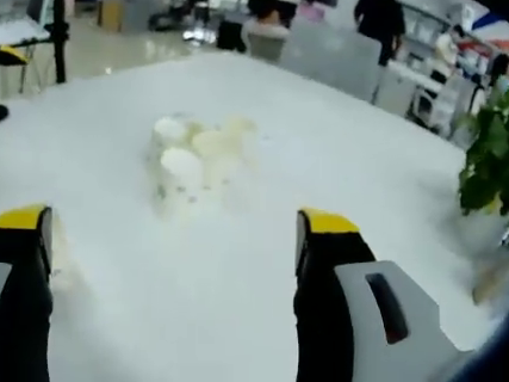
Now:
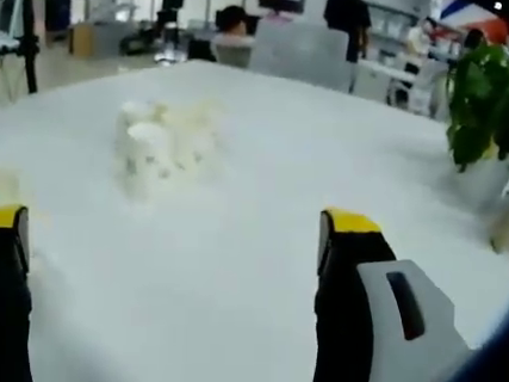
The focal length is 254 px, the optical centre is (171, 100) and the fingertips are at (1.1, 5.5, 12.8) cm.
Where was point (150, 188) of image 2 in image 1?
[178, 203]
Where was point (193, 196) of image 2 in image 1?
[218, 215]
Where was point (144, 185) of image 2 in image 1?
[172, 200]
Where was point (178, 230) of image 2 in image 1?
[201, 249]
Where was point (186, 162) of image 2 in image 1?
[214, 182]
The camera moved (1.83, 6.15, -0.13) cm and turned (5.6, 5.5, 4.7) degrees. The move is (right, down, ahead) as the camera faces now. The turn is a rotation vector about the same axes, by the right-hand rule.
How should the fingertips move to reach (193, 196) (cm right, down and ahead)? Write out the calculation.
Same point in image 1: (218, 215)
Lens distortion: too large to triangulate
Depth by eye ≈ 30.5 cm
Right of the camera ≈ 2.8 cm
Down from the camera ≈ 12.2 cm
From the fingertips = (right, down, depth) - fingertips = (2.8, 12.2, 30.5) - (1.1, 5.5, 12.8) = (1.7, 6.7, 17.7) cm
Would closing now pinch that exact spot? no
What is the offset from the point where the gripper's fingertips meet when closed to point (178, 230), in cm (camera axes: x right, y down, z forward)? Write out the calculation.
Same point in image 1: (201, 249)
Lens distortion: too large to triangulate
Depth by eye ≈ 24.6 cm
Right of the camera ≈ 0.7 cm
Down from the camera ≈ 14.0 cm
From the fingertips = (right, down, depth) - fingertips = (0.7, 14.0, 24.6) - (1.1, 5.5, 12.8) = (-0.4, 8.5, 11.8) cm
Would closing now pinch that exact spot? no
